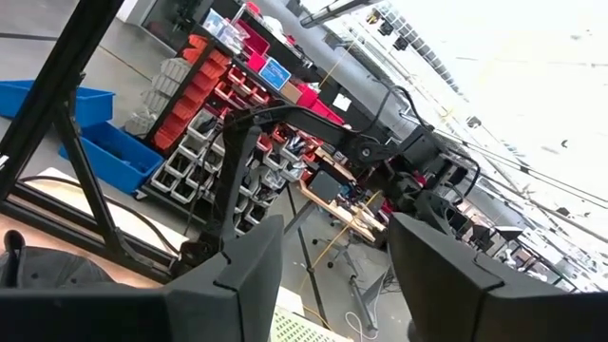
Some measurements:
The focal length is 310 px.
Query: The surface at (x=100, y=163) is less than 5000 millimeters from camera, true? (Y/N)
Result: Y.
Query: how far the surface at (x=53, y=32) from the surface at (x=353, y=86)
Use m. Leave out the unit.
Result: 3.937
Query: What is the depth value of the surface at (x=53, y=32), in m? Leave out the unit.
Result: 3.339
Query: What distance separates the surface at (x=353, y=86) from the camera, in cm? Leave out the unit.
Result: 501.2
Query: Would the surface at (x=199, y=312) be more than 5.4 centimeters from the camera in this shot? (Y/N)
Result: N.
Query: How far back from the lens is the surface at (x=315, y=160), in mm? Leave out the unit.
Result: 2512
